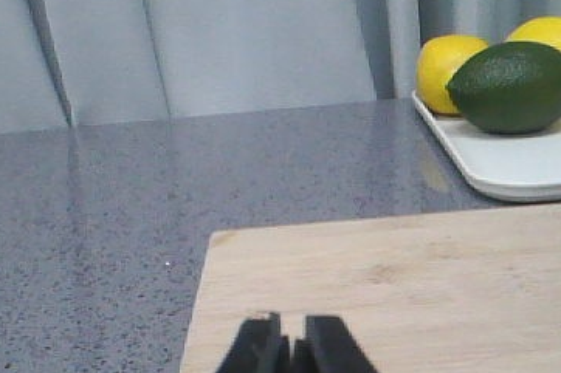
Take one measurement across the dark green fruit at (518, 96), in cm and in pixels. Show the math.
Physical size ≈ 6.8 cm
Opposite edges: (493, 45), (536, 131)
Size in the image = √((536 − 493)² + (131 − 45)²) = 96 px
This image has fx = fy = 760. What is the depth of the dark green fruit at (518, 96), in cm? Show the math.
Distance from the camera = focal length × physical size / size in the image = 760 × 6.8 / 96 = 53.8 cm
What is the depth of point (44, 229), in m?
0.457
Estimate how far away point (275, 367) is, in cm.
9.7
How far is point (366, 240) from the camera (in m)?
0.363
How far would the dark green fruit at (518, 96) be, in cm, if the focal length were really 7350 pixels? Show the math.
Distance from the camera = focal length × physical size / size in the image = 7350 × 6.8 / 96 = 520.6 cm
